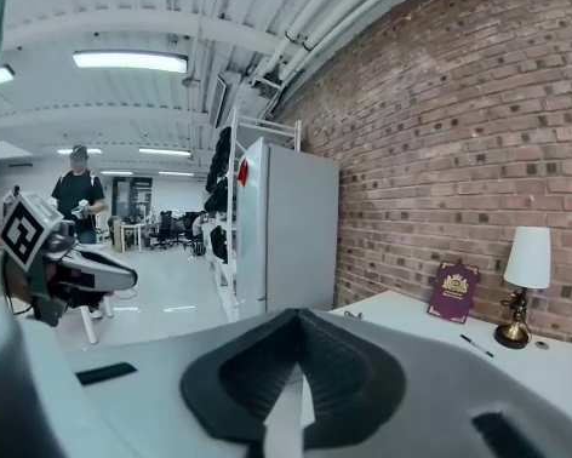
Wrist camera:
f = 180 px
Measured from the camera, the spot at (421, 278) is 73.2 centimeters away.
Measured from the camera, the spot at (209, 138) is 358.5 centimeters away.
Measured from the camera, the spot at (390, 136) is 84.6 centimeters away.
